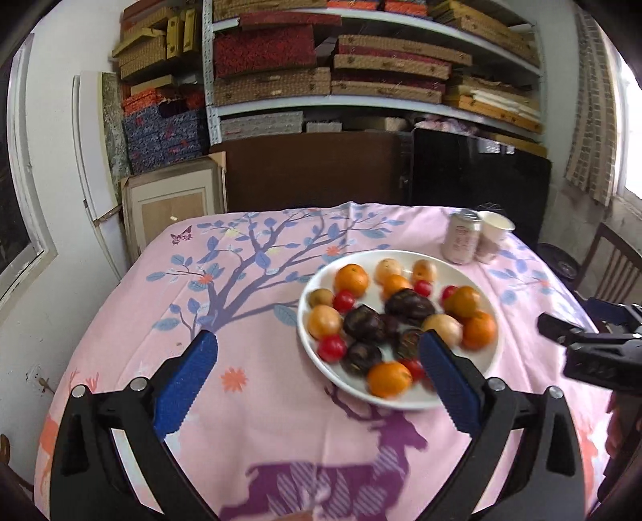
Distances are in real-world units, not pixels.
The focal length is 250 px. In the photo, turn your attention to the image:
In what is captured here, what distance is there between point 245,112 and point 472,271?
1137 mm

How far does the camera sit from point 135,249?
113.4cm

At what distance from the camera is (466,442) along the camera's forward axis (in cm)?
16.1

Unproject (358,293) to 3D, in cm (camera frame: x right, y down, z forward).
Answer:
(5.4, 3.8, 32.2)

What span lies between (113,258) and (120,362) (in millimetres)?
1225

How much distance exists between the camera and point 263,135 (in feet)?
3.36

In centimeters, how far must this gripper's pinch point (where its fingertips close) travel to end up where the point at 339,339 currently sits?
12.1

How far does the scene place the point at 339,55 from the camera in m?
0.79

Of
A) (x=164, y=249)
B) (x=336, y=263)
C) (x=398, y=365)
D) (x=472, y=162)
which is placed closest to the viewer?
(x=398, y=365)

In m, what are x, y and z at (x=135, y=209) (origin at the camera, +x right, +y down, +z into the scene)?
(-0.985, -0.294, 1.052)

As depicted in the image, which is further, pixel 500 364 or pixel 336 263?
pixel 336 263

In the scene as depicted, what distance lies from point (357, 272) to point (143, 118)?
4.763 ft

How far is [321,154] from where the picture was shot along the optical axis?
1045 millimetres

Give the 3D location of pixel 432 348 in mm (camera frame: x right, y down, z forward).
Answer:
(51, 38, 97)

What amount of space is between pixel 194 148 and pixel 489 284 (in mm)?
1350

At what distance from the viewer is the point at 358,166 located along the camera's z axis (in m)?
1.07

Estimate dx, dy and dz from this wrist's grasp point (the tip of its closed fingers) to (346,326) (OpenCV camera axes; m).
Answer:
(0.032, 0.033, 0.129)

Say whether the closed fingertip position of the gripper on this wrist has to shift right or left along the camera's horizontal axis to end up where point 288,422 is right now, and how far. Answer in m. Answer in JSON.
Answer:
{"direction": "left", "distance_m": 0.027}

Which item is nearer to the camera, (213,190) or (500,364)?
(500,364)

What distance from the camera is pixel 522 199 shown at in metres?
1.00

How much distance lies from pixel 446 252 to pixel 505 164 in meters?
1.02

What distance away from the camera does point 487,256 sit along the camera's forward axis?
38.7cm

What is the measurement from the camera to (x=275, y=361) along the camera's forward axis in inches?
10.26

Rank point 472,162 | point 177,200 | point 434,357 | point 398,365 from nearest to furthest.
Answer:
point 434,357 < point 398,365 < point 472,162 < point 177,200

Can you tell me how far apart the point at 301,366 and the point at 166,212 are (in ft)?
3.85

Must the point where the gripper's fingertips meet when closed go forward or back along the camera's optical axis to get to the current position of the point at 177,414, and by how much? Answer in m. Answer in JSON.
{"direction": "back", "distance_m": 0.064}

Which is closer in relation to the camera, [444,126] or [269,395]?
[269,395]
